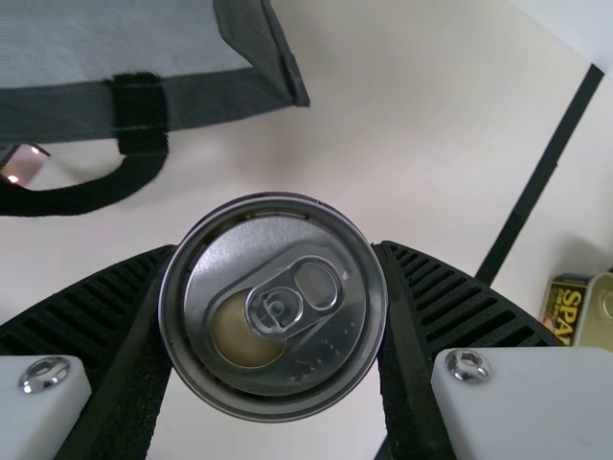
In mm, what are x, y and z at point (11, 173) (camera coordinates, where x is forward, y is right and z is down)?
(307, -244, -46)

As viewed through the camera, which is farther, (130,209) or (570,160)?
(570,160)

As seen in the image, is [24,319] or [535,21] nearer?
[24,319]

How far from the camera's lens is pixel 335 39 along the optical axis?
35.6 cm

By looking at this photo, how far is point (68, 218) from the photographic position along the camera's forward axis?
0.314 m

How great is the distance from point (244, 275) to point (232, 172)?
255 millimetres

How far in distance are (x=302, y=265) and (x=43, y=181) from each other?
316 mm

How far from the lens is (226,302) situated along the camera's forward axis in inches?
3.61

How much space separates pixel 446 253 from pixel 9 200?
1.244 feet

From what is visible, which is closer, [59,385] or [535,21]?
[59,385]

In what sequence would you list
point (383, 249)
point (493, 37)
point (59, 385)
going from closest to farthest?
point (59, 385)
point (383, 249)
point (493, 37)

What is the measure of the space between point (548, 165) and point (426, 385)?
0.395 m

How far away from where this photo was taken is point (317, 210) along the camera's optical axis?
95mm

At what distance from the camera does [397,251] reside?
0.110 metres

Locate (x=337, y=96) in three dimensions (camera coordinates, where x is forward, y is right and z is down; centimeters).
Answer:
(35.3, 2.9, -12.5)

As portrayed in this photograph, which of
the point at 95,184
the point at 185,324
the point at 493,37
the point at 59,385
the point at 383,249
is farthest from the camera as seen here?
the point at 493,37

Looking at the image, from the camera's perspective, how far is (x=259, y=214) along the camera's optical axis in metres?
0.095

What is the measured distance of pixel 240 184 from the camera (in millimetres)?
336

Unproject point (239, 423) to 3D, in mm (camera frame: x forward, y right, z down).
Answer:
(321, -58, 166)

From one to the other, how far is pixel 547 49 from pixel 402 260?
1.338ft

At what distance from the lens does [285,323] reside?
90mm

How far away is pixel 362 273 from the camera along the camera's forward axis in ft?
0.311

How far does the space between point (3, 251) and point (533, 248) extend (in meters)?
0.480
